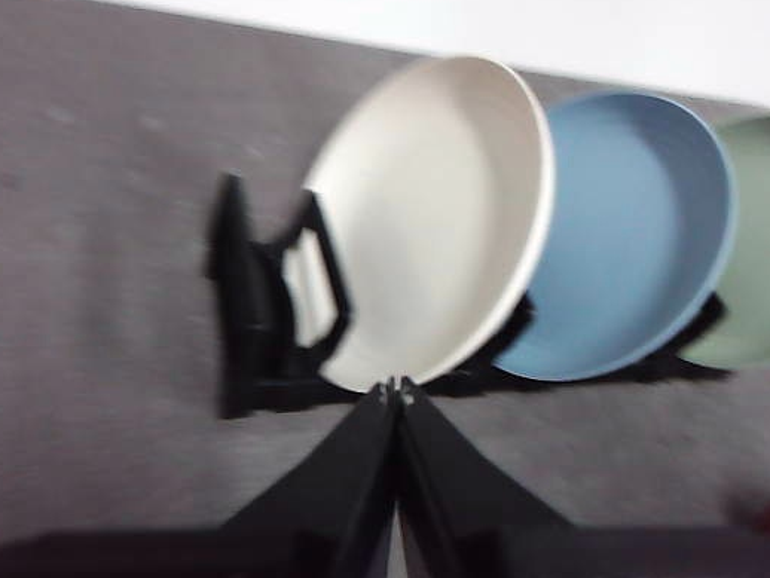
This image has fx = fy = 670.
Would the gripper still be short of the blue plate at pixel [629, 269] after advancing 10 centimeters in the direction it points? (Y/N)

Y.

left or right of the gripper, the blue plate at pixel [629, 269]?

Right.

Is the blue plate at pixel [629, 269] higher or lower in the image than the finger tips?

Higher.

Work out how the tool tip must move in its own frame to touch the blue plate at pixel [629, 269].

Right by 14.7 centimeters, then down by 8.0 centimeters, then forward by 28.1 centimeters.

